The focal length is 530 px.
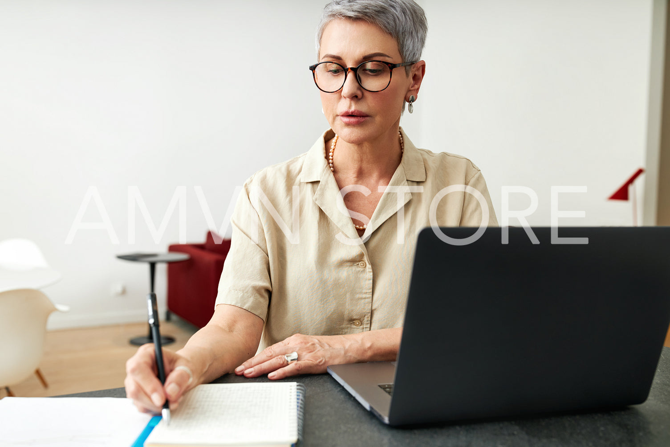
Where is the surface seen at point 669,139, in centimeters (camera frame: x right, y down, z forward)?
(232, -58, 365)

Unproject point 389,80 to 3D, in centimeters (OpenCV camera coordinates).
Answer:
(12, -31, 114)

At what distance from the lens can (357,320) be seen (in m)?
1.19

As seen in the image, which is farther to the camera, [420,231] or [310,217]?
[310,217]

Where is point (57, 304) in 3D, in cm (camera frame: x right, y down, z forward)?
(-235, 68, 446)

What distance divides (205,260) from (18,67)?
226 cm

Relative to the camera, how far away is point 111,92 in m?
4.57

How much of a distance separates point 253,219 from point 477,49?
13.5 ft

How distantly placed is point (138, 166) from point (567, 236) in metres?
4.57

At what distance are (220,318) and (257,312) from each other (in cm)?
9

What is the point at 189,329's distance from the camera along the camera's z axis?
14.5 feet

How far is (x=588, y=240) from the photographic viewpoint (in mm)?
623

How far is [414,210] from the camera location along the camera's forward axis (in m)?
1.25

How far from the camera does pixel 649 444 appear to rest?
64 cm

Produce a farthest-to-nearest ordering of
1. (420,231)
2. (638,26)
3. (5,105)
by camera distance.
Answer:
(5,105) → (638,26) → (420,231)

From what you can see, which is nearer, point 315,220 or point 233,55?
point 315,220

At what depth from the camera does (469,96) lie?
4824 mm

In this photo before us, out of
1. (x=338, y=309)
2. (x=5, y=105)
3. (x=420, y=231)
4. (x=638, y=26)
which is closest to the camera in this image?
(x=420, y=231)

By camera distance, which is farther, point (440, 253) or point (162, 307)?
point (162, 307)

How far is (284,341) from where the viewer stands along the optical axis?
0.95m

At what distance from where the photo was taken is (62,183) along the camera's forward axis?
444cm

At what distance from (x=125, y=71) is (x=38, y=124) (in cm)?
84

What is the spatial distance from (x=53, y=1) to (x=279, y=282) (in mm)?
4330
